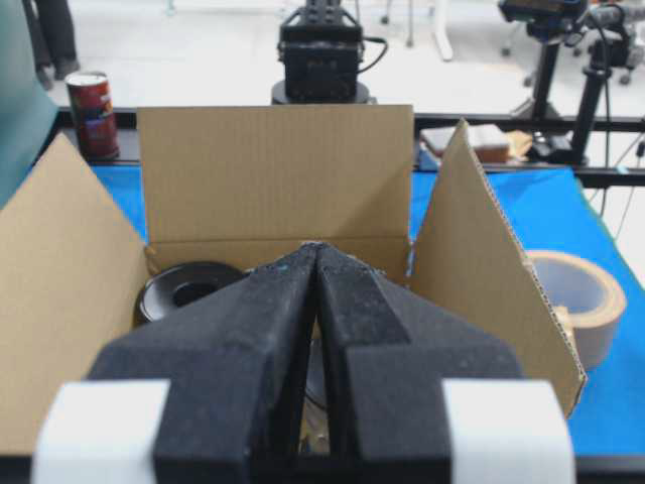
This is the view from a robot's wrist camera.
Q1. Give me the range from the camera to pixel <418, 323>. Use centimeters.
A1. Approximately 9.0 cm

Q2. Give me the range from the camera to pixel <560, 277>. Use centimeters.
A2. Approximately 47.8 cm

Q3. Give me the range from the camera to pixel <455, 378>. Use centimeters.
A3. Approximately 7.2 cm

Q4. Give me the range from the camera to pixel <205, 392>. Use centimeters.
A4. Approximately 7.0 cm

Q5. Give me the range from the camera to pixel <615, 369>. Use centimeters.
A5. Approximately 44.6 cm

